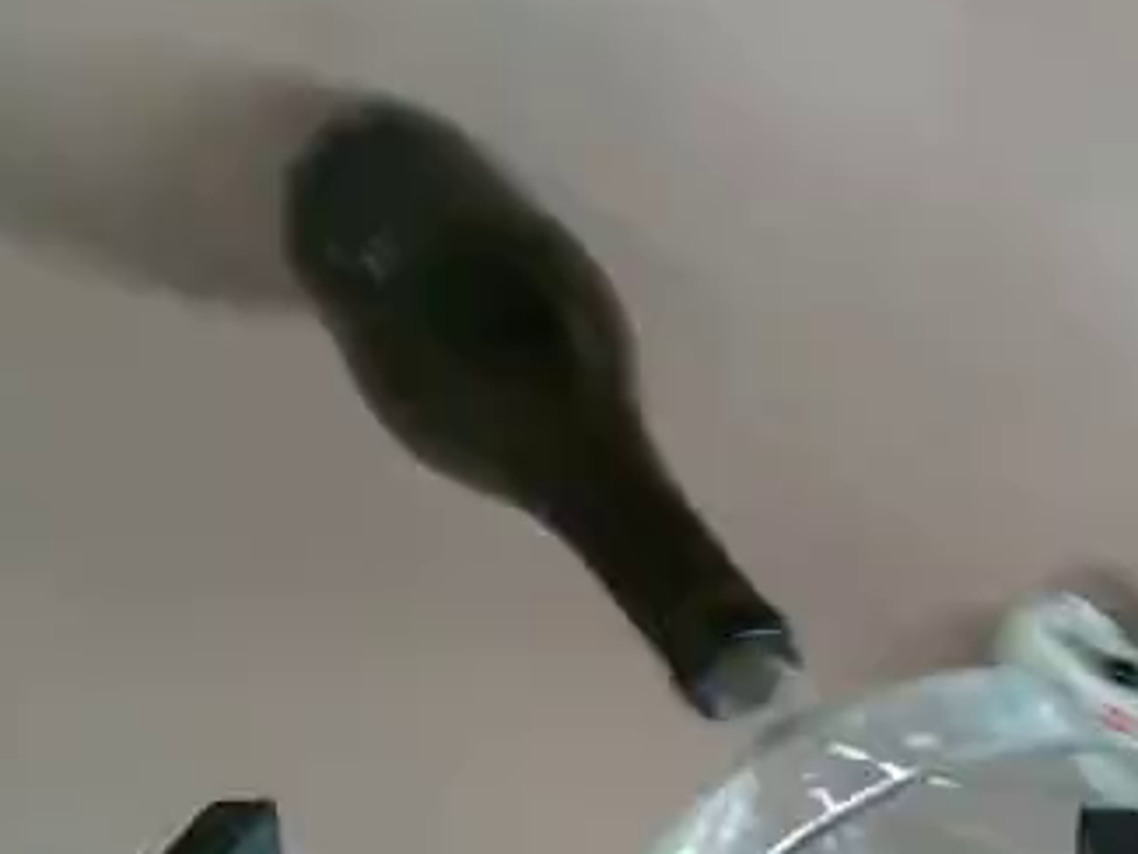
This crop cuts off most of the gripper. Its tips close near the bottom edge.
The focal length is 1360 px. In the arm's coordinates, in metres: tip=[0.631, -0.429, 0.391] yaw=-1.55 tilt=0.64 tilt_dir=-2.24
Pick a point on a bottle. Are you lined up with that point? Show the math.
Bottle: pixel (484, 334)
Going straight down, the gripper lands at: (167, 36)
Gap right in the picture ≈ 0.054 m
Gap up in the picture ≈ -0.060 m
Picture right, in the arm's axes = (cos(yaw), sin(yaw)) = (cos(-1.55), sin(-1.55)) = (0.021, -1.000)
Picture up, in the arm's axes = (-sin(yaw), cos(yaw)) = (1.000, 0.021)
Move = gap right × picture right + gap up × picture up = 0.054 × (0.021, -1.000) + (-0.060) × (1.000, 0.021) = (-0.059, -0.055) m
Goal = tip + move = (0.631, -0.429) + (-0.059, -0.055) = (0.572, -0.484) m
Length of the move = √((-0.059)² + (-0.055)²) = 0.081 m
Lined up (within 0.02 m)? 0.081 ≥ 0.02, so no
